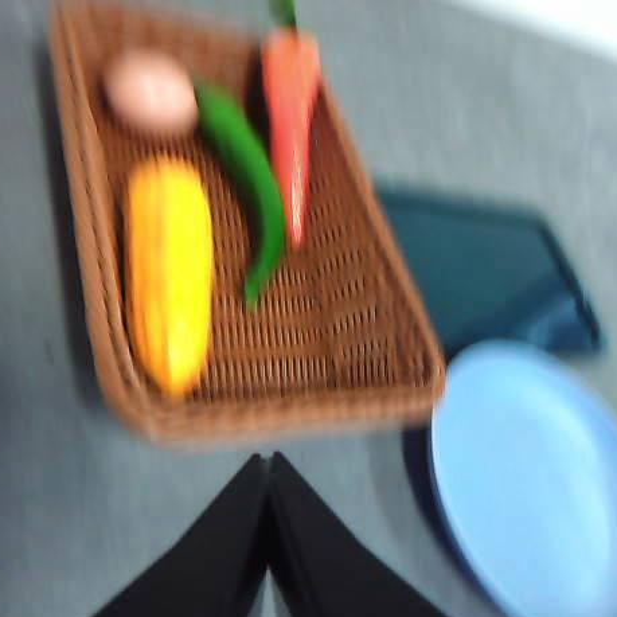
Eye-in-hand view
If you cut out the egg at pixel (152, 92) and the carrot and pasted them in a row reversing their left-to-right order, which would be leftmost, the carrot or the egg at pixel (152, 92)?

the carrot

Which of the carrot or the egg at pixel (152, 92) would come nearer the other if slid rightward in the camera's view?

the egg

